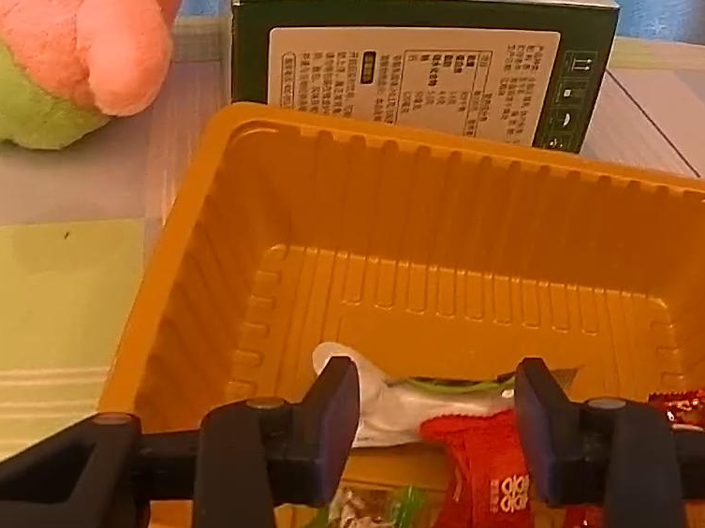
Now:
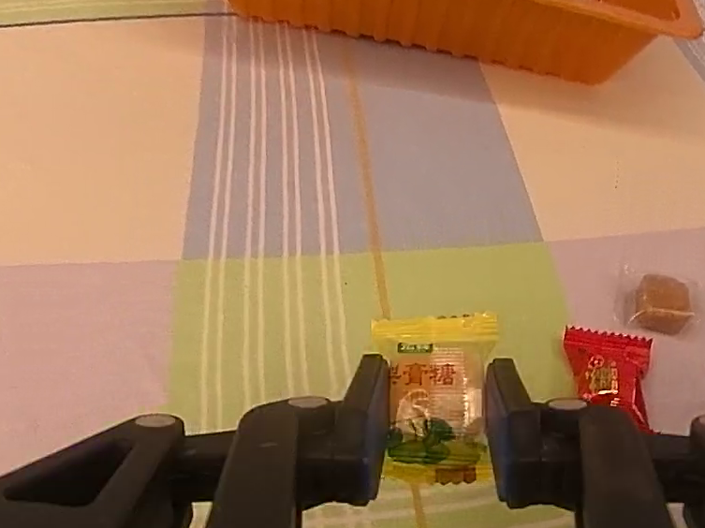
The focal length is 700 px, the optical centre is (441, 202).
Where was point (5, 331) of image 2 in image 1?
out of view
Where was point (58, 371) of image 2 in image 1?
out of view
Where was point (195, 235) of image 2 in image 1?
out of view
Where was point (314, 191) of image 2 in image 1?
out of view
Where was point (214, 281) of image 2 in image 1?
out of view
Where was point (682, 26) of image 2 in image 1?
out of view
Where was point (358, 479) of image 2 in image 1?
on the gripper
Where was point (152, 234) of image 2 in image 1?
out of view
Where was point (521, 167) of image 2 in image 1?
out of view
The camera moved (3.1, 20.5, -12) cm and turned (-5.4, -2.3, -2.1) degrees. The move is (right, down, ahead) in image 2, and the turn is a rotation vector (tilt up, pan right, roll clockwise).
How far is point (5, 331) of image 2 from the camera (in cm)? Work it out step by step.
Match in image 1: out of view, so can't triangulate
Depth: about 21.5 cm
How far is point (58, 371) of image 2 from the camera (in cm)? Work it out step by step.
Match in image 1: out of view, so can't triangulate
Depth: about 21.0 cm
